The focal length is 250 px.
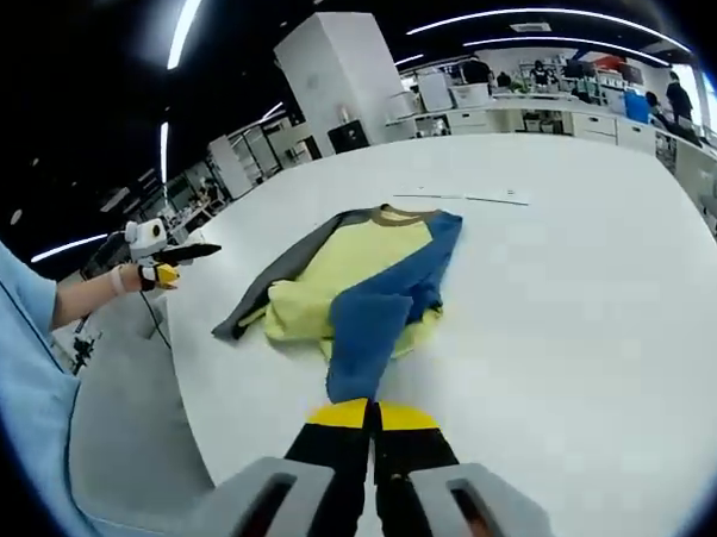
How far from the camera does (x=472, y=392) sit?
0.557ft

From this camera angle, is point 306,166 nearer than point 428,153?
No

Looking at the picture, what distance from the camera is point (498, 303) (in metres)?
0.227

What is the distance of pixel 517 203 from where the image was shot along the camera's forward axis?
35.4cm

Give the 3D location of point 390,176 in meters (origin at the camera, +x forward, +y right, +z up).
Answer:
(0.676, 0.087, 0.261)

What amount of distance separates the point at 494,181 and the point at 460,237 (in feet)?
0.721

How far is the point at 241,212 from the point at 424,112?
202.5 centimetres

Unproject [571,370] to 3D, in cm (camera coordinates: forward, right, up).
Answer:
(13.9, 17.5, -8.2)

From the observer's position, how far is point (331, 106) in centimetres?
256.2

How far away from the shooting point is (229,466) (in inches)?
6.87

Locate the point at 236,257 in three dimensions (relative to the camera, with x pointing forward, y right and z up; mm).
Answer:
(632, -334, 33)

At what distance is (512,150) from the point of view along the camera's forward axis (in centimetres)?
57.4

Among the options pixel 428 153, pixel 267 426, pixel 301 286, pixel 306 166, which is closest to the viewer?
pixel 267 426

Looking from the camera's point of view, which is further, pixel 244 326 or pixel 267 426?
pixel 244 326

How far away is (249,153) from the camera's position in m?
5.473

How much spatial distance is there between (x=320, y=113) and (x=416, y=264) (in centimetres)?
319.5

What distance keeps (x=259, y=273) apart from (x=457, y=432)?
1.483 ft

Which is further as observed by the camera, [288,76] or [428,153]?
[288,76]

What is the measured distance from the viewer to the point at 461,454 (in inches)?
5.25

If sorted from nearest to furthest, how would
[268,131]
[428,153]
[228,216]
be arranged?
1. [428,153]
2. [228,216]
3. [268,131]

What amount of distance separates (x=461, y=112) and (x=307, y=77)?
1.965m

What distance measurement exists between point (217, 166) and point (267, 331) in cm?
639.7

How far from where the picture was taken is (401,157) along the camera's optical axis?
820 mm
